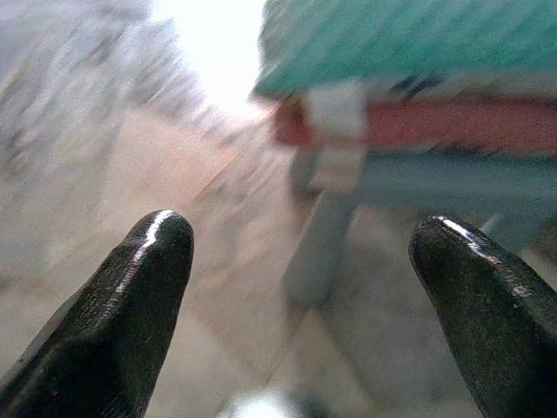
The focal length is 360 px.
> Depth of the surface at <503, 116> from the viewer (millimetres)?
Roughly 357 mm.
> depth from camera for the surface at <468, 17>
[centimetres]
About 30.2 cm.
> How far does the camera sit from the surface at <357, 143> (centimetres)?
About 33.7 cm.
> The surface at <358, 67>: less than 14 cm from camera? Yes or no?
no
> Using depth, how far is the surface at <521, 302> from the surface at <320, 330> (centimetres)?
Just about 55.3 cm.
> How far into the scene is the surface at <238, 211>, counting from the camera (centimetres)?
72.6 cm or so.
